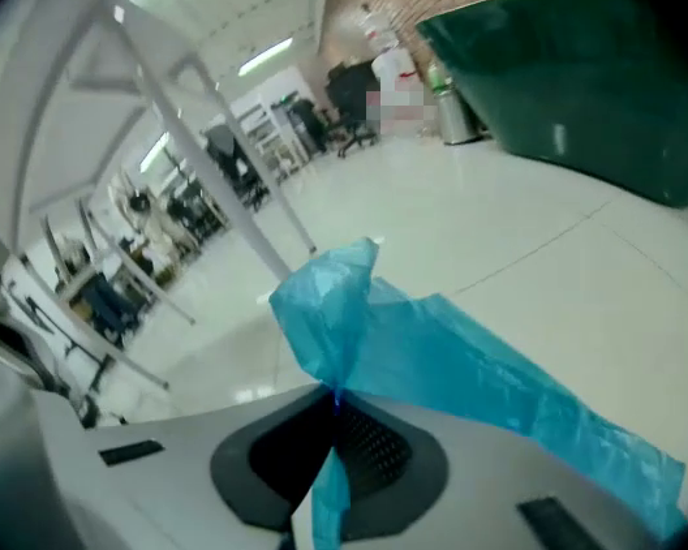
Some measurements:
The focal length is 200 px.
**how far apart the point at <185, 205> and the point at <377, 193>
[cm]**
411.8 centimetres

**Tell me the distance from the viewpoint to the point at <398, 130>. [cm]**
Looks like 142.3 centimetres.

**What's the distance from my viewpoint to the point at <210, 144> (cm)?**
Somewhere near 172.9 centimetres.

**Quick one: depth of the point at <508, 260> (cm)?**
It's roughly 31.0 centimetres from the lens.

**How far off is the point at <185, 205> from whoever took this picture (cm)?**
Somewhere near 310.1 centimetres.

**Which is farther out, the point at <222, 343> or the point at <194, 158>?**
That would be the point at <222, 343>.

**What distance is the point at <377, 193> from the camera at (cm)?**
Roughly 83.4 centimetres from the viewpoint.

**Now find how far the point at <194, 158> is from the point at <508, 260>. [cm]**
Roughly 54.4 centimetres in a straight line.

